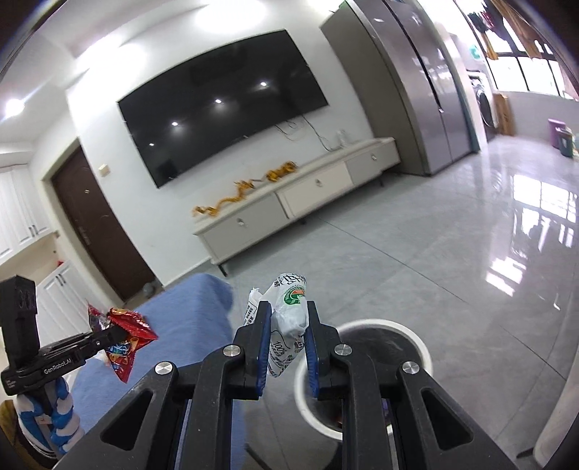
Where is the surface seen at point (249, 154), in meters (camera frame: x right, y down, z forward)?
(-0.291, -0.771, 1.631)

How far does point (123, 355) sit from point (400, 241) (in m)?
1.219

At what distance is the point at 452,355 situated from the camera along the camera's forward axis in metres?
0.490

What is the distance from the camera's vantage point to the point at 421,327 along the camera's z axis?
0.639 m

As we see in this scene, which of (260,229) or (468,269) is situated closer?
(468,269)

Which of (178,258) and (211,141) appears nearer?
(211,141)

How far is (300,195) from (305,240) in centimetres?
33.9

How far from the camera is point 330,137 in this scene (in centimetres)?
177.4

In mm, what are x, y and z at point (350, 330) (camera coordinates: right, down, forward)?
(132, 161, 423)

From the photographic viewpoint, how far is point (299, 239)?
161.5 centimetres

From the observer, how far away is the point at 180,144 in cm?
138.9

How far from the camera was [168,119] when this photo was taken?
4.204 feet

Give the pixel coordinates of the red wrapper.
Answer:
(134, 327)

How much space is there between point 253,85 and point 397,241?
1.544 m

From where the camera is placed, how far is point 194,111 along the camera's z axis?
132.7 centimetres

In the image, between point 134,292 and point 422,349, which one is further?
point 134,292

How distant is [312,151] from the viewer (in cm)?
177.2

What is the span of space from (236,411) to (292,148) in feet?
5.976
